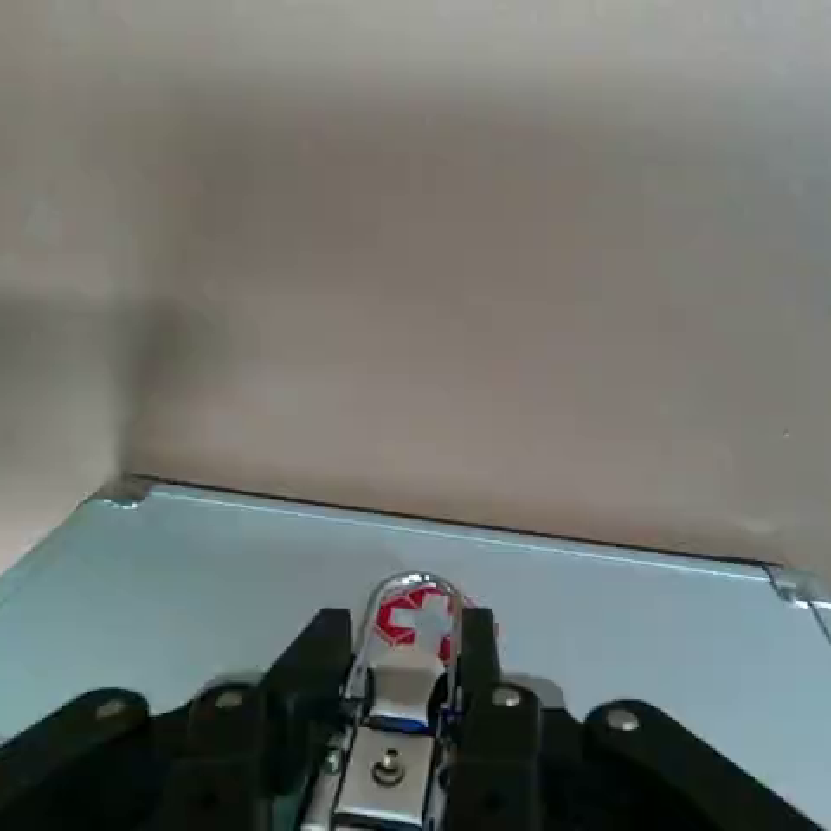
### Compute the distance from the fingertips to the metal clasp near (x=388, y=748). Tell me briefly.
Roughly 2.6 cm.

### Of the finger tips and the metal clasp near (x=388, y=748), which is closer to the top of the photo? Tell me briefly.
The finger tips are nearer the top of the photo than the metal clasp near (x=388, y=748).

